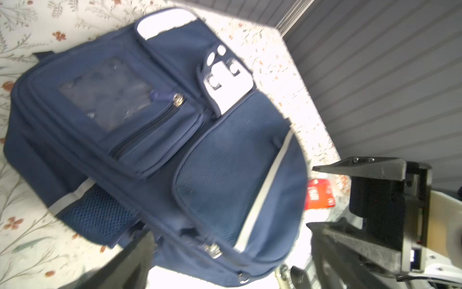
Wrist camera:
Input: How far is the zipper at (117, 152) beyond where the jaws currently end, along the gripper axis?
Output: Around 3 inches.
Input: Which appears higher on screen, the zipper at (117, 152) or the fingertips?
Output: The zipper at (117, 152).
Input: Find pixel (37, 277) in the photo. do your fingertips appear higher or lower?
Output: Higher.
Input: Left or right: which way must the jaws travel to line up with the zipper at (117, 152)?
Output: Left.
